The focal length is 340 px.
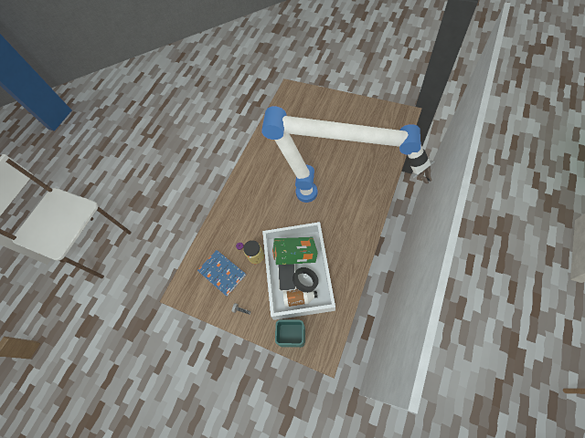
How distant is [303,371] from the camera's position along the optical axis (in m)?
2.13

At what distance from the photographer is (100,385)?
2.22 metres

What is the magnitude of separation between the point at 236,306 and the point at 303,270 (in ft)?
1.05

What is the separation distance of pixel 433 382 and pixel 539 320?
78.3cm

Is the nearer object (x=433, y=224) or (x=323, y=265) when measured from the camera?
(x=433, y=224)

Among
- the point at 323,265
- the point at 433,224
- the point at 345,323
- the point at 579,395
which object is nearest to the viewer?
the point at 433,224

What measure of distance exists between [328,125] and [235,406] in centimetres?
177.4

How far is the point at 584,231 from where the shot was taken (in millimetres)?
2224

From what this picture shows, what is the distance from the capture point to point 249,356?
2203 millimetres

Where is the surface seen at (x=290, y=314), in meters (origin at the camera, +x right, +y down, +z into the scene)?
(-0.009, 0.383, 1.367)

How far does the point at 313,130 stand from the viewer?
1.25m

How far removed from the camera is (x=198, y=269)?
5.053 ft

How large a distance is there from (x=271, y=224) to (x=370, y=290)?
103.9cm

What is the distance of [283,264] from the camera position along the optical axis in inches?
55.24

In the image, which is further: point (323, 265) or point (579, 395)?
point (579, 395)

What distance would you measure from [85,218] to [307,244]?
64.96 inches

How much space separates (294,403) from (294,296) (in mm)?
1042

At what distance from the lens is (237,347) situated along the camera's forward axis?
88.01 inches

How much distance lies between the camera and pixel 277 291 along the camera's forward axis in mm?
1476

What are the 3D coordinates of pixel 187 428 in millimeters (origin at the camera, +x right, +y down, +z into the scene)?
(-632, 1266, 2058)

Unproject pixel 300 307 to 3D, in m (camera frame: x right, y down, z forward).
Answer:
(0.033, 0.372, 1.437)

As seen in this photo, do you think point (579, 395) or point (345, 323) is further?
point (579, 395)

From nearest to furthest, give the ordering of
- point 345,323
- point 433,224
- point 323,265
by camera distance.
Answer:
point 433,224 < point 345,323 < point 323,265
